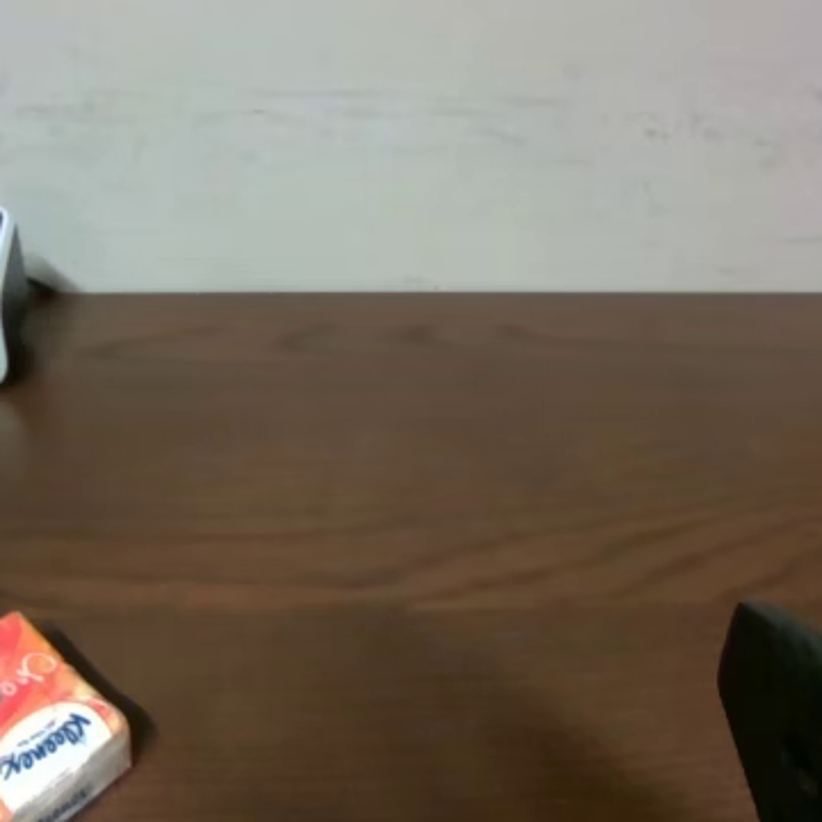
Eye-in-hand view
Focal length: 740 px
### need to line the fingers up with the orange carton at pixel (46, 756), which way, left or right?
Left, that's it.

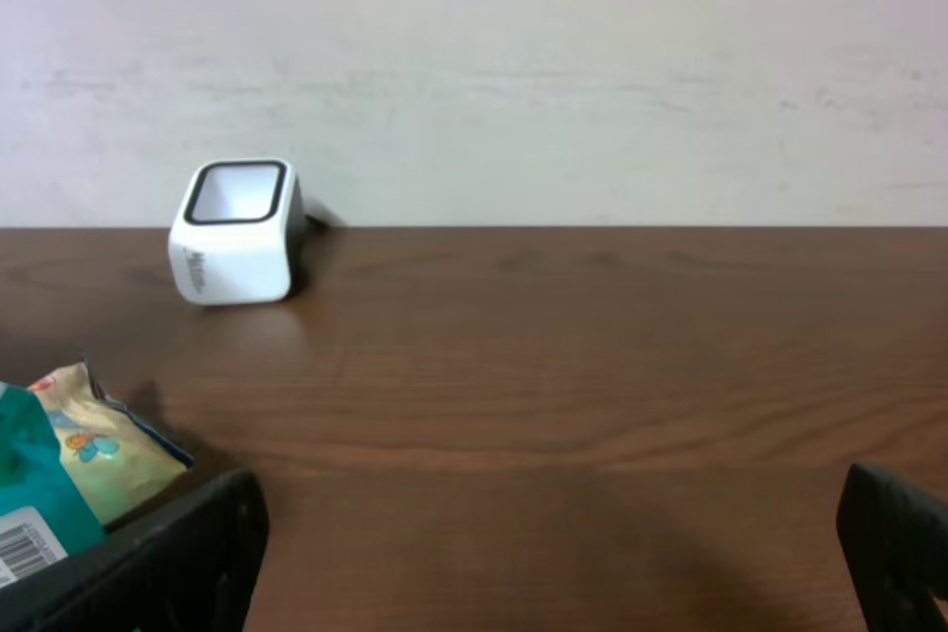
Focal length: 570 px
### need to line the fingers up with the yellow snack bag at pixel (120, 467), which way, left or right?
Left, that's it.

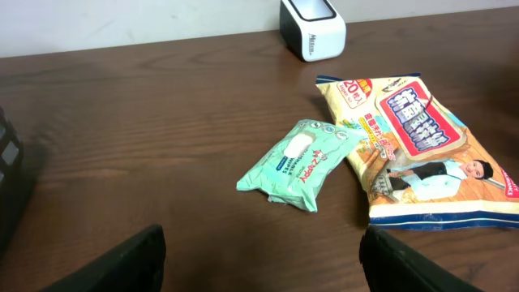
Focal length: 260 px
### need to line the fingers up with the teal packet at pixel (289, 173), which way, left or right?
Right, that's it.

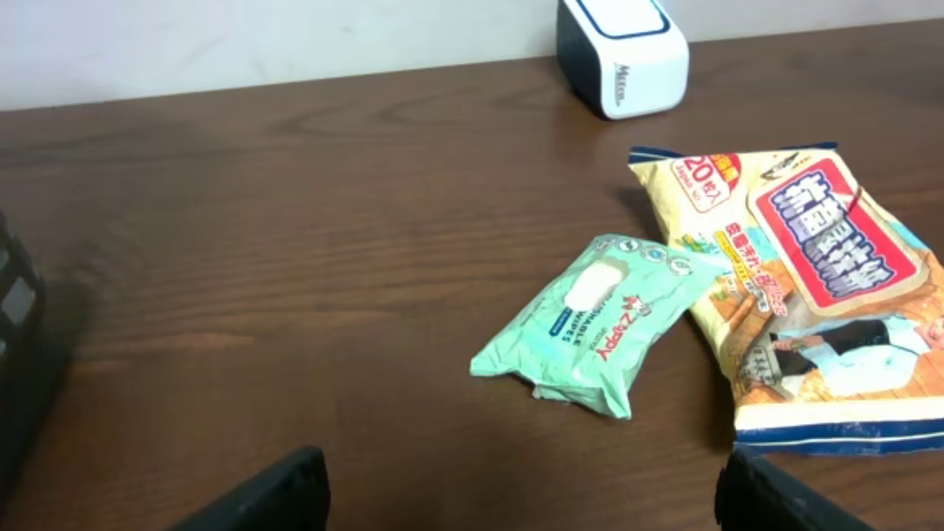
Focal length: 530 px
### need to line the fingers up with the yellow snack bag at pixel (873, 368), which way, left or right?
Right, that's it.

